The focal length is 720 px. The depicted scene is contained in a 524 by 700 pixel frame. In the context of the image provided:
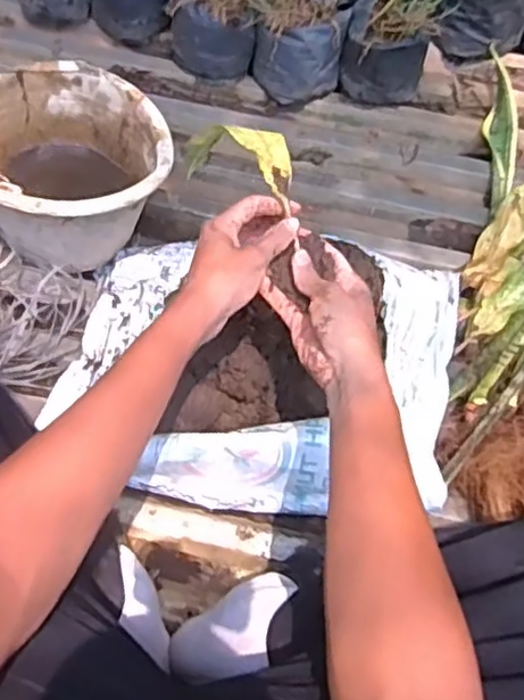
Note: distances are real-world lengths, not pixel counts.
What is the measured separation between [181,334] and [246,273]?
7.7 centimetres

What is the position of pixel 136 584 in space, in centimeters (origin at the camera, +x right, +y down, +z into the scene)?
(-10.9, 20.3, 63.5)

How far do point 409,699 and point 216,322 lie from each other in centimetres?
29.4

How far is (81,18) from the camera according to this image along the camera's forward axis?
1054 millimetres

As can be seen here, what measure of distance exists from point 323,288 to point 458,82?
0.65 m

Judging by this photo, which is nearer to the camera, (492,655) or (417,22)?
(492,655)

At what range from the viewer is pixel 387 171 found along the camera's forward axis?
1010 millimetres

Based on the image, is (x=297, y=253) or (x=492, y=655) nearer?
(x=492, y=655)

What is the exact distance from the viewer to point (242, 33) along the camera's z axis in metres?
0.98

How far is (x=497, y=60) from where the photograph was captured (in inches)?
42.20

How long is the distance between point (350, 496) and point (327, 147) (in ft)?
2.10

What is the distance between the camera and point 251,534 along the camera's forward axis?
77.2 centimetres

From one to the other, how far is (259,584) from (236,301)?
0.25 metres

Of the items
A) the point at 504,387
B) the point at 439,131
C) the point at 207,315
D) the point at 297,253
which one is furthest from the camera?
the point at 439,131

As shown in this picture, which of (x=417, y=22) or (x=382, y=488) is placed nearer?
(x=382, y=488)

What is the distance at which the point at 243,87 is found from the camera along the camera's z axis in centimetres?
105.4

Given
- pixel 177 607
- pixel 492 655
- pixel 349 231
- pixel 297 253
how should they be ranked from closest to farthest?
pixel 492 655, pixel 297 253, pixel 177 607, pixel 349 231

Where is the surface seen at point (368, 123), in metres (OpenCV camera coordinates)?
(0.157, -0.334, 1.056)

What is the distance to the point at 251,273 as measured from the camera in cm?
58.7

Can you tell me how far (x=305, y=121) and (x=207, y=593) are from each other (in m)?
0.67

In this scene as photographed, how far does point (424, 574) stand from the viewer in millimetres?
453

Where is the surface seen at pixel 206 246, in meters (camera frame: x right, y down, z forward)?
(-0.046, -0.086, 0.592)

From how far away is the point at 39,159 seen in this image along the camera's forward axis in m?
0.85
